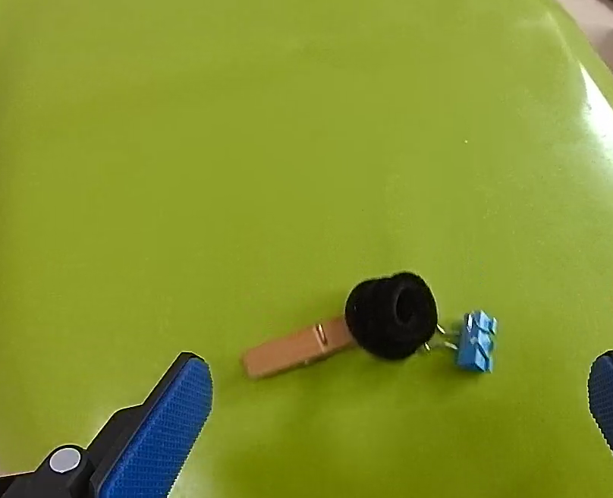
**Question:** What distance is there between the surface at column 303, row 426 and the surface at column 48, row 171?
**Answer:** About 19.3 centimetres.

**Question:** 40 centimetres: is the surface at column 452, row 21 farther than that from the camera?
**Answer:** No.

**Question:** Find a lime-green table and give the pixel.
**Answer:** column 275, row 83

